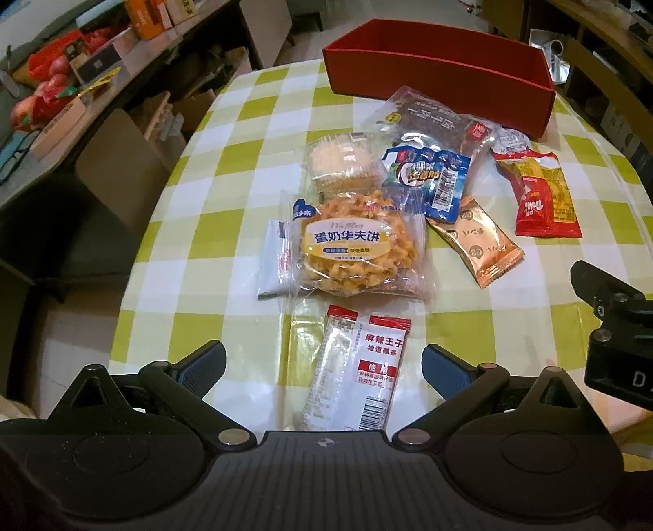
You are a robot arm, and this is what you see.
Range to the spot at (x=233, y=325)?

24.8 centimetres

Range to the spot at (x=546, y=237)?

22.5 centimetres

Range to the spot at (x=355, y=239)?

20.4 centimetres

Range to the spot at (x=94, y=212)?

29.2 centimetres

